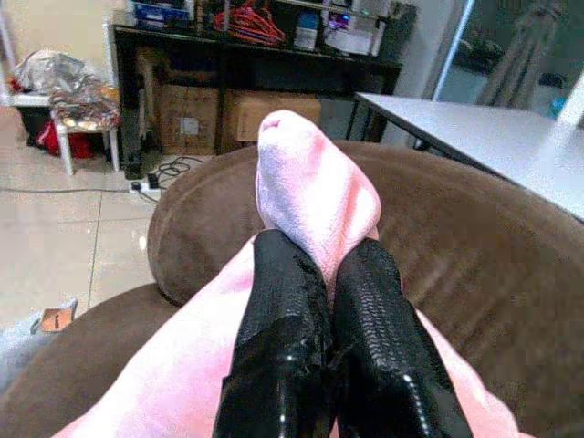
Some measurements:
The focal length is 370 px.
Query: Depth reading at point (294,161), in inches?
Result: 3.4 inches.
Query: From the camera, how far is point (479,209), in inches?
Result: 19.8 inches.
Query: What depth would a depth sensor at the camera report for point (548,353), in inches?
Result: 15.0 inches.
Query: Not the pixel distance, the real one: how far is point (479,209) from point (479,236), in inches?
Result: 1.7 inches.
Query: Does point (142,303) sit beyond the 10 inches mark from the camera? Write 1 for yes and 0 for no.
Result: 1
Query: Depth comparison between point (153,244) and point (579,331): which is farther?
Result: Point (153,244).
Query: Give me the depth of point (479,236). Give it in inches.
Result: 19.0 inches.
